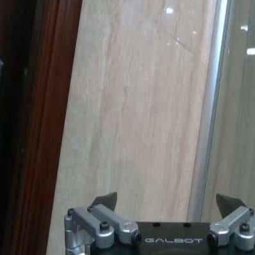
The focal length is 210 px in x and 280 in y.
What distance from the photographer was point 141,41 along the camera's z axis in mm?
562

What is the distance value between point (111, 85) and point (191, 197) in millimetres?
442

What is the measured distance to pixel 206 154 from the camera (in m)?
0.73

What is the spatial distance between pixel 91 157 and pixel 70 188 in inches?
2.66

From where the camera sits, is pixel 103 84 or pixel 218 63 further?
pixel 218 63

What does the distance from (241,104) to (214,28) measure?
0.25m

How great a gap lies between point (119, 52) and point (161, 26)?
15.9 cm

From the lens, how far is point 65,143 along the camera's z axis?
0.47m

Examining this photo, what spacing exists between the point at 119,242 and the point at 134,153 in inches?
17.69

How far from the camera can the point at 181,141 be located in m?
0.69

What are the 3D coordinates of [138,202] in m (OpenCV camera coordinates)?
(0.034, 0.162, 0.604)

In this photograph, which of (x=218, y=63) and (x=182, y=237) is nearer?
(x=182, y=237)

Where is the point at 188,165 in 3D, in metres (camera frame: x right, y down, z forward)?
(0.220, 0.102, 0.724)

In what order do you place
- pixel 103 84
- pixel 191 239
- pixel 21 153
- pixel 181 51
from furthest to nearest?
pixel 181 51 → pixel 103 84 → pixel 21 153 → pixel 191 239

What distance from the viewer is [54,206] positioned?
0.47 m

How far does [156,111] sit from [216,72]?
11.58 inches

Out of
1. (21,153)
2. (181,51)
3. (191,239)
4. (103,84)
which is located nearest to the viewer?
(191,239)

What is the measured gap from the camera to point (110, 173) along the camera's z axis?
54.0 cm

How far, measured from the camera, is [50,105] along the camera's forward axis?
434mm

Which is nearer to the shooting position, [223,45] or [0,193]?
[0,193]

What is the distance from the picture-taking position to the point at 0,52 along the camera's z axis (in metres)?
0.48

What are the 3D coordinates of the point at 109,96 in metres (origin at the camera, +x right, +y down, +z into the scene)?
(-0.042, -0.056, 0.521)

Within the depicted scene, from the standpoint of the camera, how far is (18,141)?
0.44 metres
